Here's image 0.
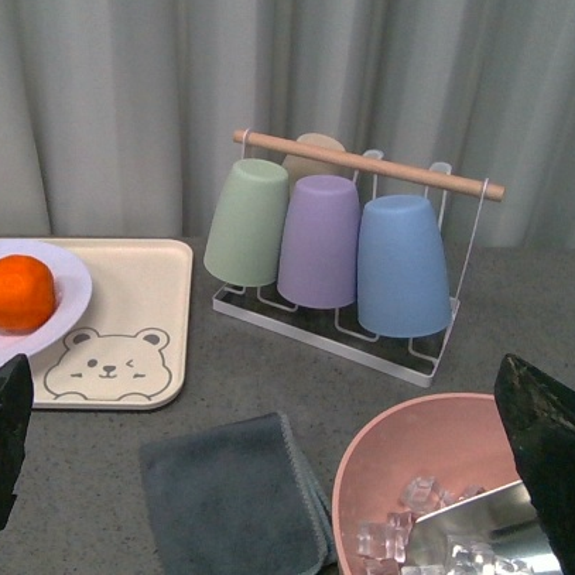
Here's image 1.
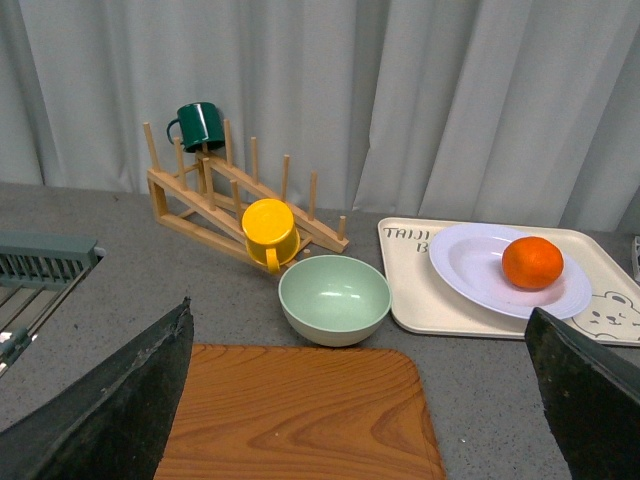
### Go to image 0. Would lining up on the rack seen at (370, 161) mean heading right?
Yes

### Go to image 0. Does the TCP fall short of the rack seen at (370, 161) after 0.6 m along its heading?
No

